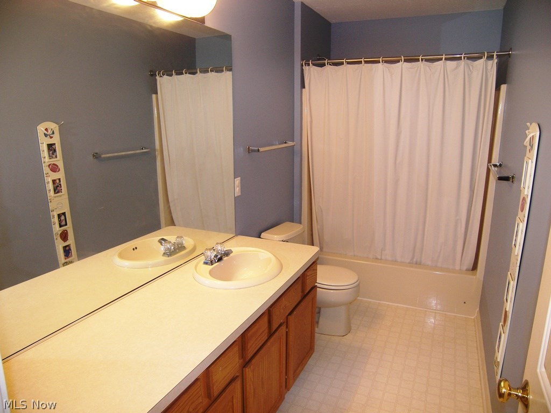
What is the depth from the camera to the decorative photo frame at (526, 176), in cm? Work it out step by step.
Edge pixels: (528, 158), (525, 190)
Actual span across the view ≈ 14.2 cm
Span in pixels = √((528 - 525)² + (190 - 158)²) = 32 px
Focal length ≈ 380 px
Depth = focal length × actual span / span in pixels = 380 × 14.2 / 32 = 168.6 cm
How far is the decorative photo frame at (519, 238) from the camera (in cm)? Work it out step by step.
Edge pixels: (520, 220), (515, 254)
Actual span across the view ≈ 16.0 cm
Span in pixels = √((520 - 515)² + (254 - 220)²) = 34 px
Depth = focal length × actual span / span in pixels = 380 × 16.0 / 34 = 178.8 cm
